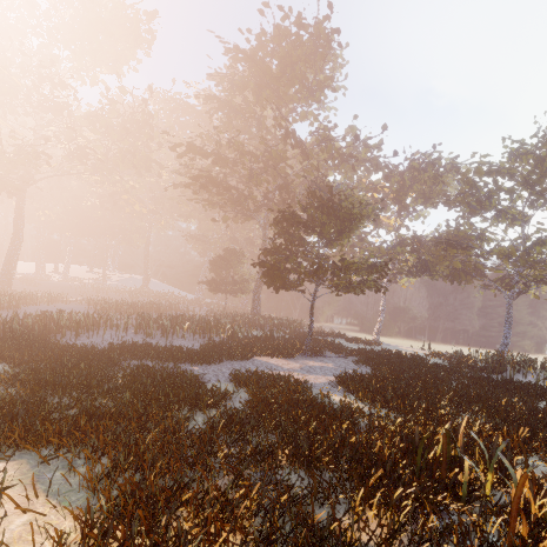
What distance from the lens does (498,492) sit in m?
6.32

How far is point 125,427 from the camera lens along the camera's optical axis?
692cm

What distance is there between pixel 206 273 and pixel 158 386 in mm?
49187

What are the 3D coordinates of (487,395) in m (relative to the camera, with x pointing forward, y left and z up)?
(12.26, -7.01, -4.04)

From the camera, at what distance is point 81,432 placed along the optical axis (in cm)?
695

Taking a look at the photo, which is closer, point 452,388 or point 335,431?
point 335,431

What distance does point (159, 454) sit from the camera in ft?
21.5

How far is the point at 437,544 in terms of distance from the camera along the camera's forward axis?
444cm

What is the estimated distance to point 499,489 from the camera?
20.8 ft

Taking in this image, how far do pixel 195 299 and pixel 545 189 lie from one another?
44.7 m

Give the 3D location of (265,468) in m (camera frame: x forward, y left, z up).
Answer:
(5.87, 0.13, -3.13)

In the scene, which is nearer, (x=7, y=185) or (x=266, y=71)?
(x=266, y=71)

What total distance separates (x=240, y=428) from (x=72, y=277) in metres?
73.1

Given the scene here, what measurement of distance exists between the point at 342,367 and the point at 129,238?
186 ft

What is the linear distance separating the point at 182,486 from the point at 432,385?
11142mm

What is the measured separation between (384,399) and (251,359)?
7.14 metres

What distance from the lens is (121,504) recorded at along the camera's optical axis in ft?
14.7

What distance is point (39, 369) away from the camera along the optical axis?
35.4ft

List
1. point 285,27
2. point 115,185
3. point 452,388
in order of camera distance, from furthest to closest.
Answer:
point 115,185, point 285,27, point 452,388

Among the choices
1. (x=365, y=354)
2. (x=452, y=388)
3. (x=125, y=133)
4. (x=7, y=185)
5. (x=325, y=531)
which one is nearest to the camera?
(x=325, y=531)

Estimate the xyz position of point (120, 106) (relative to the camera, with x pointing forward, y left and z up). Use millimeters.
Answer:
(62997, 25236, 27330)

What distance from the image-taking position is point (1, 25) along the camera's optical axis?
35581mm

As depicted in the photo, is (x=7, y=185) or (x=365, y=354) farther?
(x=7, y=185)
